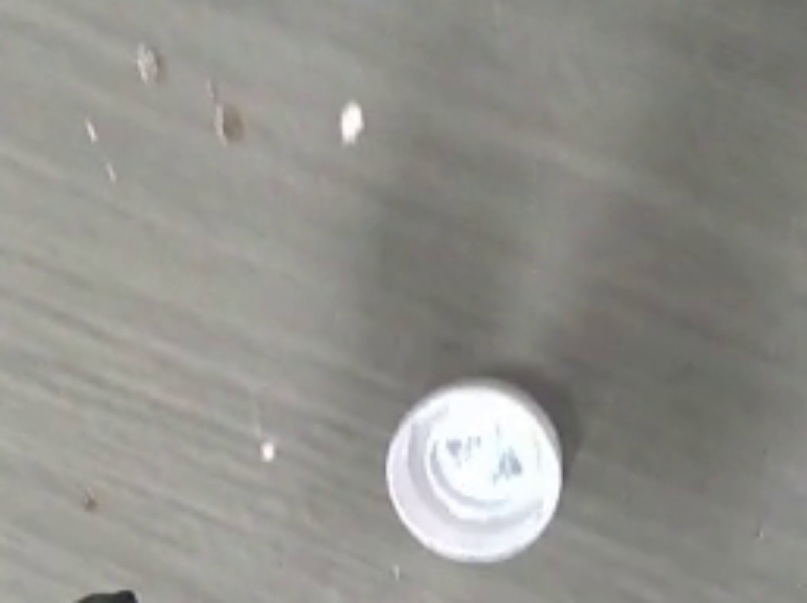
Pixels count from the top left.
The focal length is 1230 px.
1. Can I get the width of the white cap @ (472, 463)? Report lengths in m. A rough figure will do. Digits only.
0.03
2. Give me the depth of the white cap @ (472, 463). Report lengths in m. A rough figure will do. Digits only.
0.22
